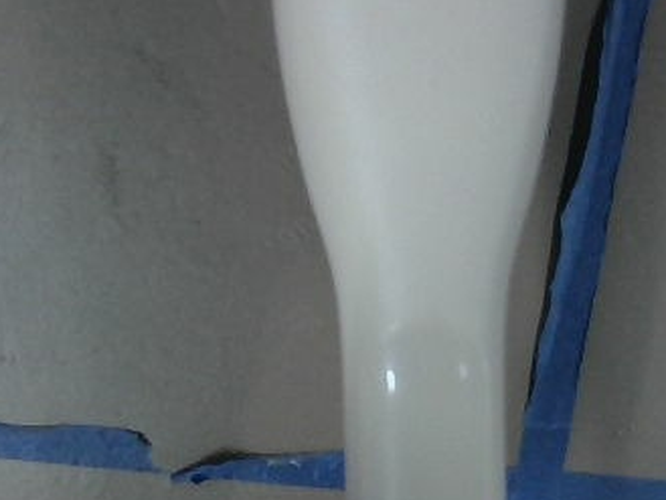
**Question:** depth of point [221, 31] relative to point [426, 448], how much more
Give it in inches. Answer in JSON.
**Answer:** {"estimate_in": 2.2}

**Question:** If I'm looking through this camera, how far away is point [148, 29]? Give it in inches. Answer in JSON.
**Answer:** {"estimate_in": 7.0}

**Question:** depth of point [274, 156]
Give it in inches. Answer in JSON.
**Answer:** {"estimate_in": 7.2}

**Question:** So how far away from us is point [654, 162] in this picture? Give it in inches. Answer in JSON.
**Answer:** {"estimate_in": 7.0}

**Question:** What's the depth to point [256, 292]? Give it in inches. Answer in JSON.
**Answer:** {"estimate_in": 7.5}

**Question:** distance from camera to point [61, 237]? Give it in inches. Answer in JSON.
**Answer:** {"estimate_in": 7.4}

